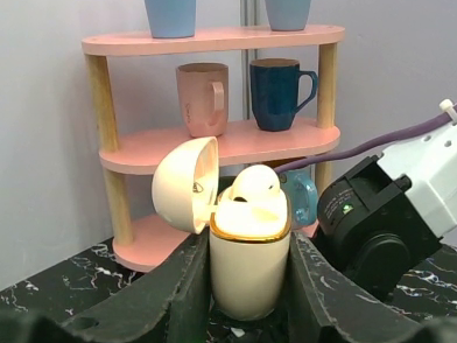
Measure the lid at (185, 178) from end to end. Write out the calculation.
Real span: about 2.6 cm
Edge pixels: (185, 142), (185, 230)
Apparent span = 230 - 142 = 88 px
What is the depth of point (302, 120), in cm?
83.6
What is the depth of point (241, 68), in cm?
101.0
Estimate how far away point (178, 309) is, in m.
0.083
